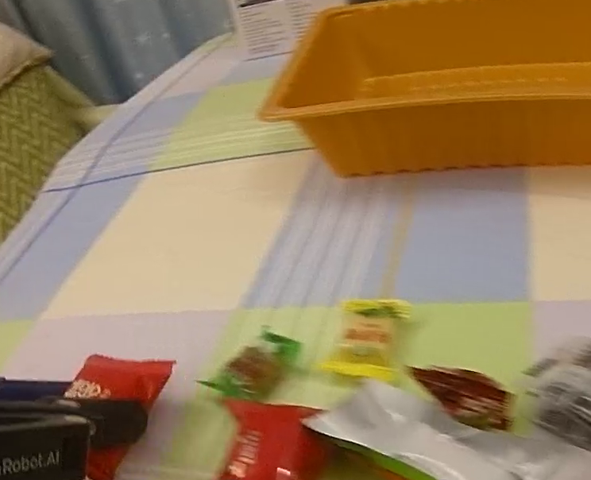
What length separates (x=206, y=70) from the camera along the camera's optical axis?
2.322 ft

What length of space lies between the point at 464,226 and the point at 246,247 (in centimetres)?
12.8

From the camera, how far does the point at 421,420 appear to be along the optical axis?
0.631ft

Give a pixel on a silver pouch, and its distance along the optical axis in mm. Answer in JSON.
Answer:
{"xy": [465, 448], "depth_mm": 180}

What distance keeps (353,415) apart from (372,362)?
48 millimetres

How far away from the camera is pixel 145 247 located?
39.3 centimetres

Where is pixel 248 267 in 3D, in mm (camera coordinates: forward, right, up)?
(341, -27, -15)

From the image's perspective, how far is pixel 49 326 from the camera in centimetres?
35.1

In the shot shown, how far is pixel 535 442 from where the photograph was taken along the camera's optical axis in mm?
177

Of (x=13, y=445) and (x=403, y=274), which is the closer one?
(x=13, y=445)

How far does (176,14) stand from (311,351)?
116.9 centimetres

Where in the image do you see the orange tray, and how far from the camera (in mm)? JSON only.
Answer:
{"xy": [489, 138], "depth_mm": 338}

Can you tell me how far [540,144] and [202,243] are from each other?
8.53 inches

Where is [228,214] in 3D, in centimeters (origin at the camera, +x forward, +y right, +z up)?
(39.6, -4.4, 1.7)

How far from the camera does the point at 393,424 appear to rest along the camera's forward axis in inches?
7.58

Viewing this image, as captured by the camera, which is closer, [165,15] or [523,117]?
[523,117]

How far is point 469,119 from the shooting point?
0.329m

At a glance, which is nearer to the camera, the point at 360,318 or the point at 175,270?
the point at 360,318

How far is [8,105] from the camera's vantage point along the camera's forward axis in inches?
46.17
